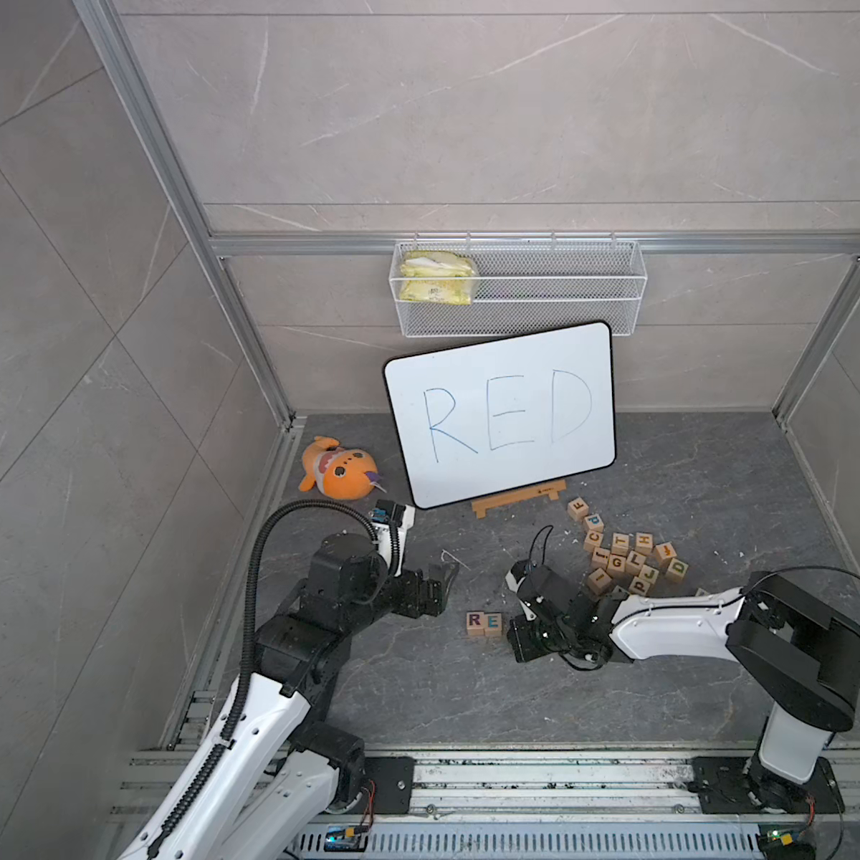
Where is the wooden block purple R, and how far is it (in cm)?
(478, 622), 88.4 cm
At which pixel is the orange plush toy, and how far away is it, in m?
(344, 474), 1.013 m
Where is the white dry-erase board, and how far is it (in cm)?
(483, 418), 95.3 cm
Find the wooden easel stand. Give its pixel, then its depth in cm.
(553, 490), 104.0 cm
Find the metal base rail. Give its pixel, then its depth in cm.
(405, 795), 74.5 cm
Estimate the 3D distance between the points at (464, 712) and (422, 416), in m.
0.49
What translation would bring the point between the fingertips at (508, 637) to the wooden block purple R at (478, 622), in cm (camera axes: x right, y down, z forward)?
-5.1, -2.7, -0.3
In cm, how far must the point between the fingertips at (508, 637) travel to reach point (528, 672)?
6.5
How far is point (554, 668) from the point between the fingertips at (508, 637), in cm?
9.0
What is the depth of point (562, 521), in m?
1.05
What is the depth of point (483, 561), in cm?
98.8
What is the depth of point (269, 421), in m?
1.25
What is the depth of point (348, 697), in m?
0.83
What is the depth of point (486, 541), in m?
1.02
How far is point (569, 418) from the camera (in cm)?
100.8
